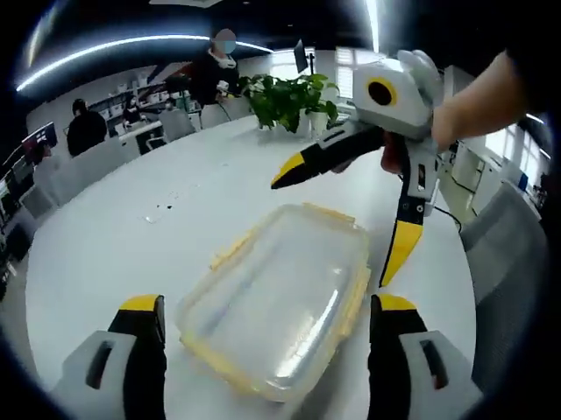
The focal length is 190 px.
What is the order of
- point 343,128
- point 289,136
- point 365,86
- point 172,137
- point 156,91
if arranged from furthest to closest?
point 156,91, point 172,137, point 289,136, point 343,128, point 365,86

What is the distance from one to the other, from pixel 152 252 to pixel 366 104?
33.7cm

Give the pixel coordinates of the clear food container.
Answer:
(280,311)

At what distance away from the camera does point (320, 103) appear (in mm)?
633

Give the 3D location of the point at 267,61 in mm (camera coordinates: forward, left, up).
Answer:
(4450, 292, 4723)

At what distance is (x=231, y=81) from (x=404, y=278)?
67.98 inches

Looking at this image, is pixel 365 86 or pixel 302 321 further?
pixel 302 321

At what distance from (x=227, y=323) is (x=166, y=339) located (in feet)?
0.244

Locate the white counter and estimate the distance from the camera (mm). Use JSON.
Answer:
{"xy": [131, 235], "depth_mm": 268}

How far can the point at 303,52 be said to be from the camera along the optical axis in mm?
1575

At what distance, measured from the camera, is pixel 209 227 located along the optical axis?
286 millimetres

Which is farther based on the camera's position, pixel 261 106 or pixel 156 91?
pixel 156 91

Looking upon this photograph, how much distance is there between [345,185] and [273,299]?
11.90 inches

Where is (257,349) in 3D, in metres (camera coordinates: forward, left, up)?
(0.140, 0.019, -0.132)

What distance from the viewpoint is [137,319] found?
6.1 cm

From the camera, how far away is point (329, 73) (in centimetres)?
427.5

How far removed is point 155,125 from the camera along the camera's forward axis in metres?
2.355

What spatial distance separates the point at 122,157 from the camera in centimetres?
66.4

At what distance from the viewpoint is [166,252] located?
9.51 inches
